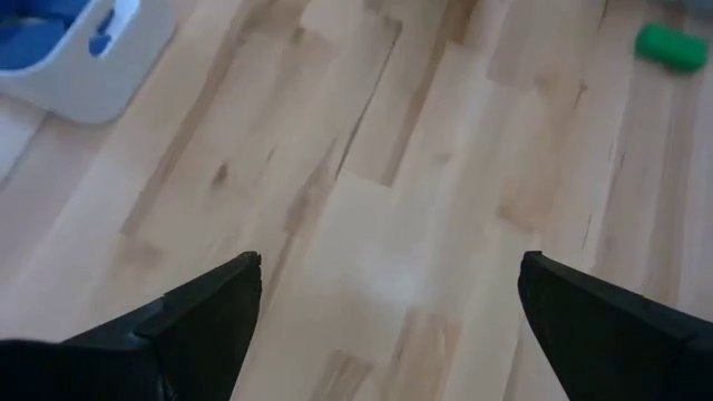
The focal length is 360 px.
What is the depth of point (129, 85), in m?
0.28
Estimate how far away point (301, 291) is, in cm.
26.5
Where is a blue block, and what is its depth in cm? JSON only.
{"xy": [28, 40], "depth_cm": 27.0}
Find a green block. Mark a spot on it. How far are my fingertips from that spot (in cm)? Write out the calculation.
Where the fingertips would meet: at (393, 267), depth ≈ 11.0 cm
Green block: at (666, 46), depth ≈ 34.1 cm
Forward = object depth - fingertip depth = 34.1 - 11.0 = 23.1 cm
Right of the fingertips ≈ 28.3 cm
Down from the fingertips ≈ -17.0 cm
Straight-line distance = √(forward² + right² + down²) = √(23.1² + 28.3² + (-17.0)²) = 40.3 cm
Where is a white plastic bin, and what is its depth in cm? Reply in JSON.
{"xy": [82, 85], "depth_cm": 23.7}
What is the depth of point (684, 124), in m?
0.34
